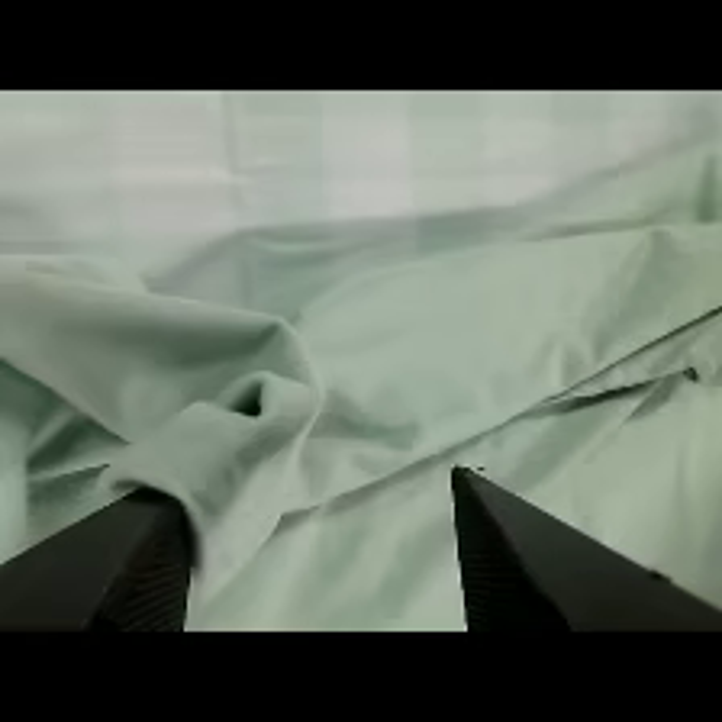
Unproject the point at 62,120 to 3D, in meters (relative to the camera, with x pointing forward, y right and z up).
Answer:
(0.242, -0.086, 0.079)

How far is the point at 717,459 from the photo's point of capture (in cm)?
43.6

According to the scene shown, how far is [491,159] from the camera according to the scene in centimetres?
32.9

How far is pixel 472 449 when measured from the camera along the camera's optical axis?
34.5 centimetres

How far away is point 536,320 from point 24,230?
221mm

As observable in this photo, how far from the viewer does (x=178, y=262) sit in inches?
10.41

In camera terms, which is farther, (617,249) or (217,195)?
(617,249)

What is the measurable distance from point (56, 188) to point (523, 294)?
8.03 inches

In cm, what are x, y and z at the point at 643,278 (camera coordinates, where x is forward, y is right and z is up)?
(38.9, 15.4, 4.8)

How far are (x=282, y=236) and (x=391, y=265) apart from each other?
0.050 m

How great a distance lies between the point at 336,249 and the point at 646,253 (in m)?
0.181

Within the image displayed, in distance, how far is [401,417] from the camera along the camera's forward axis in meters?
0.316

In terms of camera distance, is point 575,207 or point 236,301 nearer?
point 236,301

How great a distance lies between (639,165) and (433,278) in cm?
13.5

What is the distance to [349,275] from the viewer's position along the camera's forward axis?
0.301 metres

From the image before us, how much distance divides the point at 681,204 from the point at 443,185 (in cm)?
15.3

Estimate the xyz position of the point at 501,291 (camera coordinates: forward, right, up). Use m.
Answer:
(0.343, 0.073, 0.036)

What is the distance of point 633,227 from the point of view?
0.380 metres

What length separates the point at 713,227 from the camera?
0.408 m

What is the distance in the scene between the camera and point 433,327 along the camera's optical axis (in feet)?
1.069
